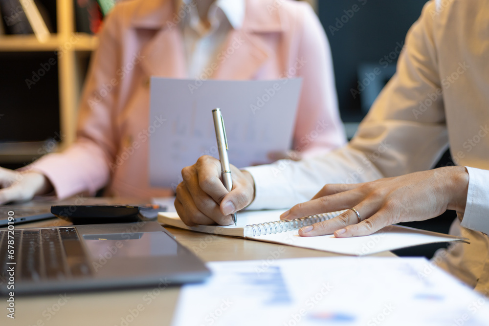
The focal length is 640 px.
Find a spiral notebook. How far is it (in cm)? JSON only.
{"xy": [326, 242], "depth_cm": 70.6}
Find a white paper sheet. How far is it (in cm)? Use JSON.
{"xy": [196, 128], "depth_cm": 107.1}
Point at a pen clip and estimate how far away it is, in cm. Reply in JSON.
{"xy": [224, 133], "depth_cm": 79.4}
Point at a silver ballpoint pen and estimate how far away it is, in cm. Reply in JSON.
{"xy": [223, 151], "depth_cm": 78.6}
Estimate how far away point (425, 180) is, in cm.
76.9
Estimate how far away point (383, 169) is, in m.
1.017
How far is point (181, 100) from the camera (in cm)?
102.5
